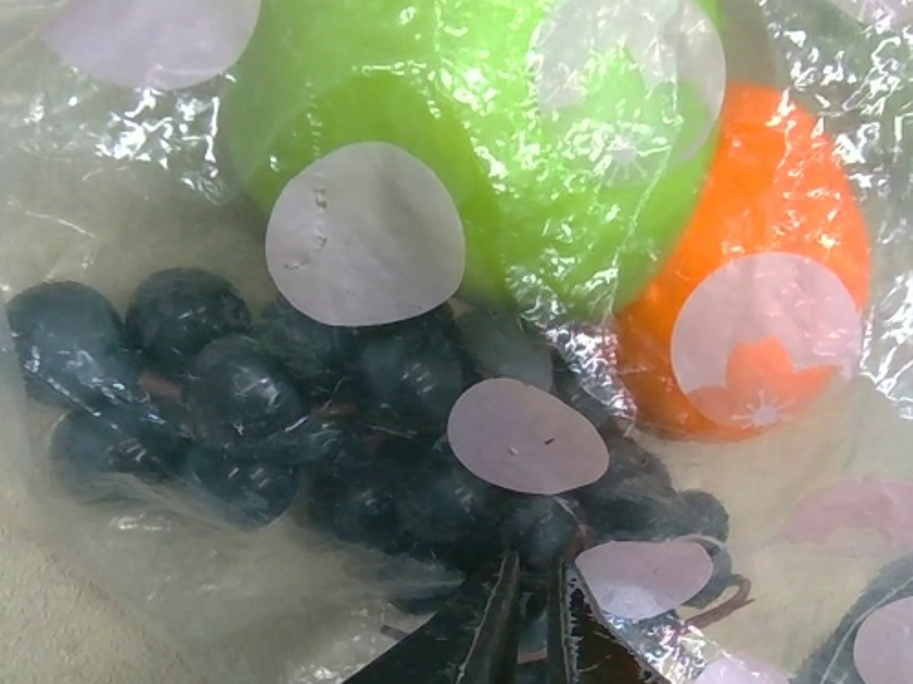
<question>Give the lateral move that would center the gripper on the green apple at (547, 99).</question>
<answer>Right: 0.2 inches</answer>
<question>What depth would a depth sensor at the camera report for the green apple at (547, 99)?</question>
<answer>~3.6 inches</answer>
